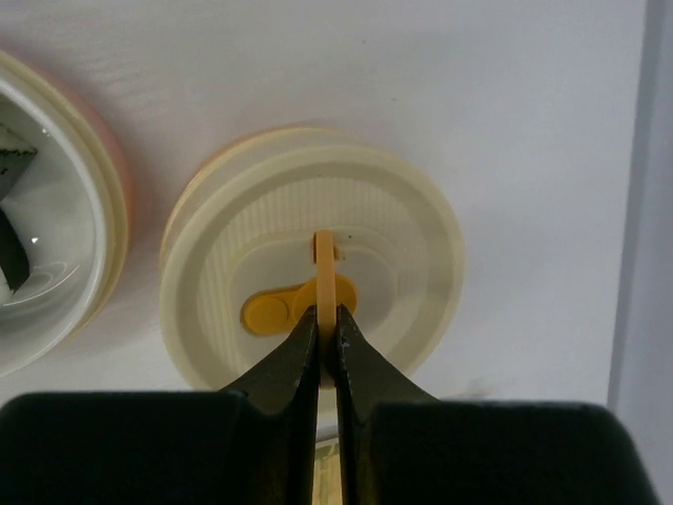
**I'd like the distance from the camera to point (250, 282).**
148 mm

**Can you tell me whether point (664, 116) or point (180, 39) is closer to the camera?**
point (180, 39)

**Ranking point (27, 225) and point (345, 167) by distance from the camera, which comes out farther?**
point (27, 225)

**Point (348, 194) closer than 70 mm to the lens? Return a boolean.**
false

